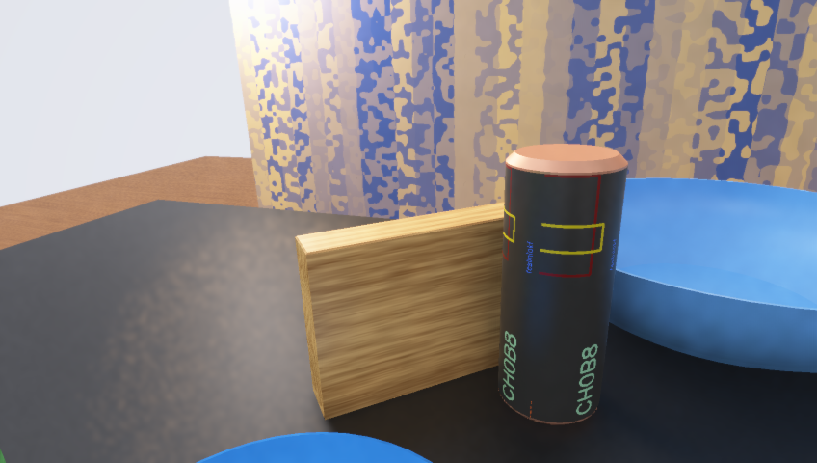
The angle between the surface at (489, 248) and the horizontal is 90°.
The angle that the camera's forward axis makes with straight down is 71°.
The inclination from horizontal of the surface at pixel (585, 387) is 90°.
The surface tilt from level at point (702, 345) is 52°.
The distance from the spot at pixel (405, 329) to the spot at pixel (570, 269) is 3.6 inches.
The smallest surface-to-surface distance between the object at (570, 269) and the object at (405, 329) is 0.3 inches.
